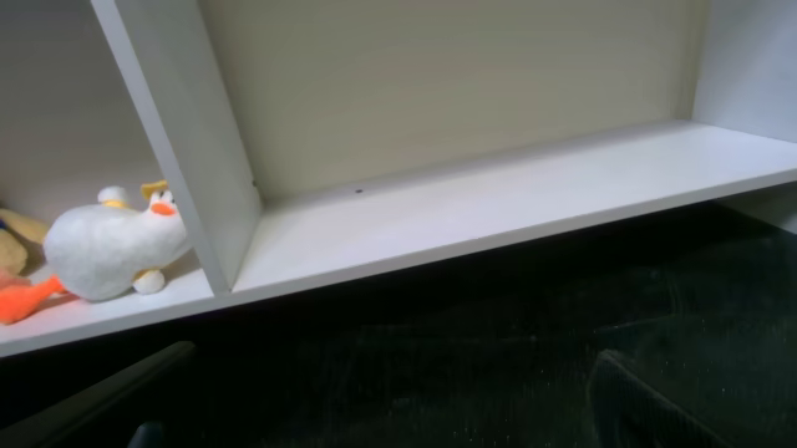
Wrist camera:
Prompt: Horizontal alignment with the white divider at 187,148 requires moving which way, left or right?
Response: Pretty sure it's left.

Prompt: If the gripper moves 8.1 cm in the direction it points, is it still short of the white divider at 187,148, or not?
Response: Yes.

